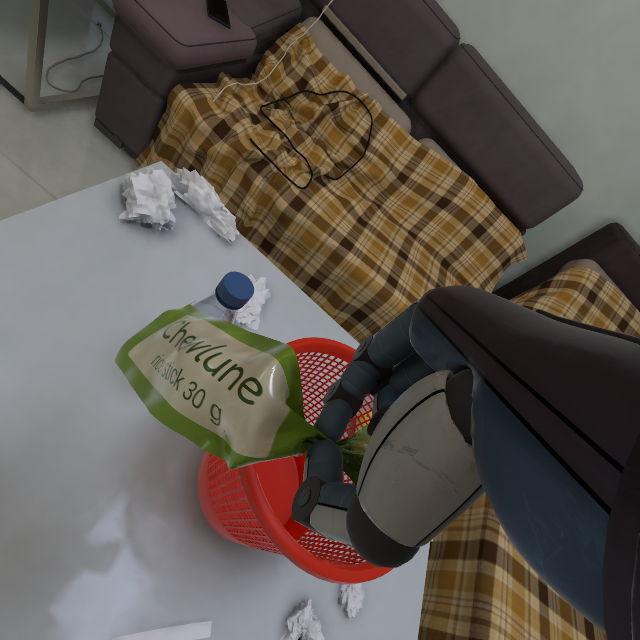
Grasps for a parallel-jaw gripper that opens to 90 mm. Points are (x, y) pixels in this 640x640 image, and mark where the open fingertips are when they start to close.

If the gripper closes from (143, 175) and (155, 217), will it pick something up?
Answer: No

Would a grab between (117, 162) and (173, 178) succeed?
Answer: No

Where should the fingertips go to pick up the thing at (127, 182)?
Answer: [[121, 188], [177, 204]]

